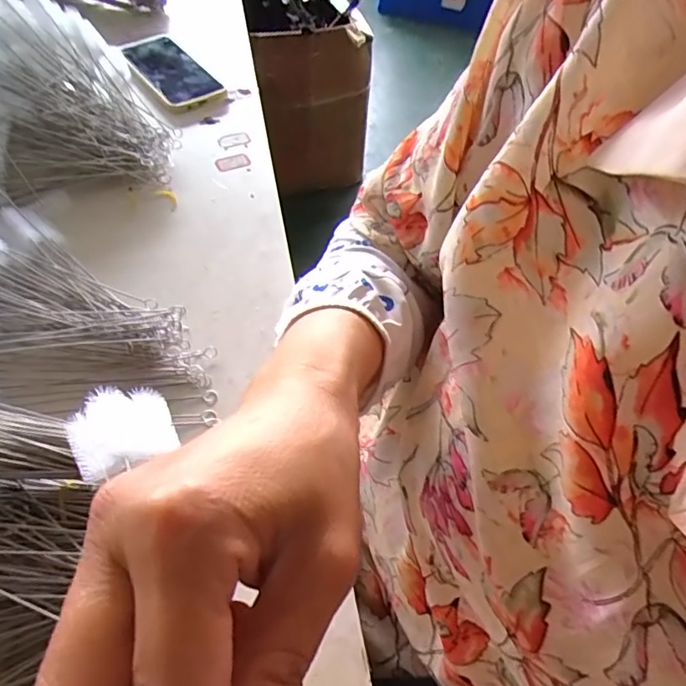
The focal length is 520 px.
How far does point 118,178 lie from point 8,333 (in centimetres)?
19.9

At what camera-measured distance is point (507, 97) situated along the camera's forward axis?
21.3cm

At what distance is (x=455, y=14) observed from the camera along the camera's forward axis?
2.233m

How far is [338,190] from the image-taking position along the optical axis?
1635mm

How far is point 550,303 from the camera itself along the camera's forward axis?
0.191 m

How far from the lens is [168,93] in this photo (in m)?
0.626

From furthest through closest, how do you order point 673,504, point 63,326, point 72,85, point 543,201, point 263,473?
point 72,85 > point 63,326 > point 543,201 > point 673,504 > point 263,473

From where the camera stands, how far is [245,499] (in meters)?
0.127

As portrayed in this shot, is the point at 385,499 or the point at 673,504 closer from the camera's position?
the point at 673,504

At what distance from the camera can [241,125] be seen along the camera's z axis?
0.612m

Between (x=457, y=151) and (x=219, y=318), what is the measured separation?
0.863ft

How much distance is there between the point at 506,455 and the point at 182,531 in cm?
12.5

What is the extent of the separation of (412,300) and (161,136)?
40.3 centimetres

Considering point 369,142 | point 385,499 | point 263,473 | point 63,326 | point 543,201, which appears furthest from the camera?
point 369,142

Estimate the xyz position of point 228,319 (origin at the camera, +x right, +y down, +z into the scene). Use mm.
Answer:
(-96, -20, 441)

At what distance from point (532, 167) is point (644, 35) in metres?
0.048

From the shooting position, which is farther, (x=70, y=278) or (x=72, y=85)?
(x=72, y=85)

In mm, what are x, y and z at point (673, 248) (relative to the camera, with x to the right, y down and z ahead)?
(96, -27, 151)

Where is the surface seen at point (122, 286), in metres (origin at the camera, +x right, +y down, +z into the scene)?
(-0.182, -0.047, 0.432)

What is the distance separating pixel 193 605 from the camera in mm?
112

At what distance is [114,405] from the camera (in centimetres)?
24.8

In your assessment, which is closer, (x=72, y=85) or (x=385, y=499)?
(x=385, y=499)

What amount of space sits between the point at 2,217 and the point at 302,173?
1177mm
